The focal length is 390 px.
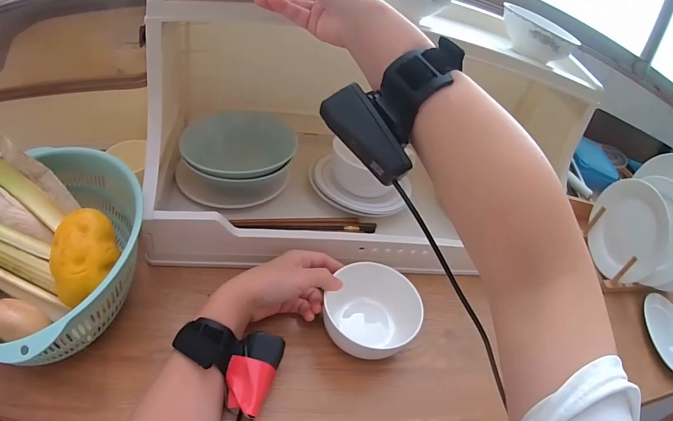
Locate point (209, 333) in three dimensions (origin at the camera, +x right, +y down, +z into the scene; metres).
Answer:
(-0.107, 0.102, 0.304)

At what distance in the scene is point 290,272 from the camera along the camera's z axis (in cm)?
34.3

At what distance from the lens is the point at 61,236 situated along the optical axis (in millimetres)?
277

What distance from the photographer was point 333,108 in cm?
25.5

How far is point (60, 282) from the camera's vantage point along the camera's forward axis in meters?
0.269

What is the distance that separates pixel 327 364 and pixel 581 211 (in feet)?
1.909

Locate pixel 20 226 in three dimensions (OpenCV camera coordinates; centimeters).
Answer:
(-31.8, 0.1, 30.0)

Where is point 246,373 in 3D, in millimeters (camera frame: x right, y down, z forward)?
(-76, 136, 302)

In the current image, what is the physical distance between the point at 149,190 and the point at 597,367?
0.418 m

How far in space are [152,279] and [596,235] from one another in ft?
2.318

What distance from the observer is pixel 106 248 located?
0.954 ft

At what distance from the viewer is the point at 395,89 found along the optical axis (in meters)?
0.246

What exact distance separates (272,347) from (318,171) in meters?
0.278

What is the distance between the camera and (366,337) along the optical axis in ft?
1.274

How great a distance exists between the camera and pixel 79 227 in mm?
283

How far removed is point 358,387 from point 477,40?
17.99 inches

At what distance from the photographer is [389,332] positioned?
396mm
